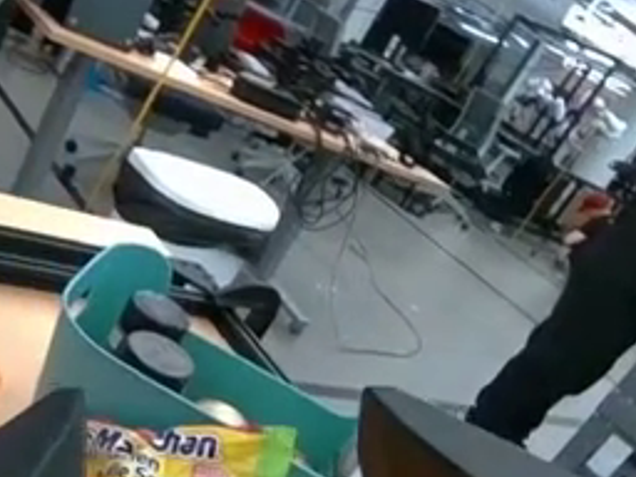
The distance from the camera to the surface at (237, 314) is 32.7 inches.
Checking the surface at (453, 448) against the surface at (50, 304), the farther from the camera turns out to be the surface at (50, 304).
Along the camera's viewing axis, the surface at (440, 448) is 3.4 inches out.
The camera sees the surface at (105, 40) at a depth of 88.7 inches.
From the viewpoint of this photo, the surface at (272, 75) is 120.6 inches away.
The surface at (595, 443) sits 112.8 inches from the camera.
The actual distance between the surface at (105, 40) and the surface at (272, 75) is close to 36.0 inches.
